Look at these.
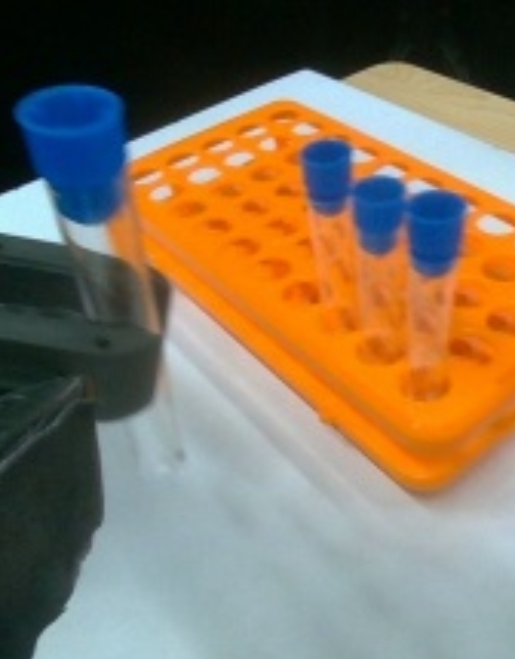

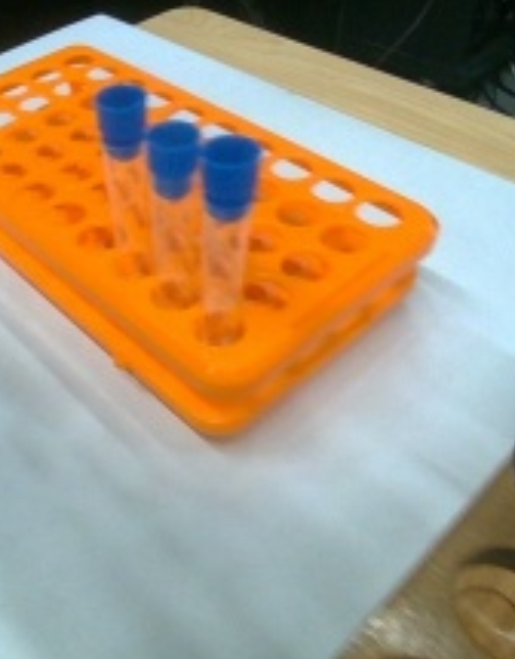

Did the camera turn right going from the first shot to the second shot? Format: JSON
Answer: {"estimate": "yes"}
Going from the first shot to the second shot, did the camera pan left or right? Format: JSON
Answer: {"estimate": "right"}
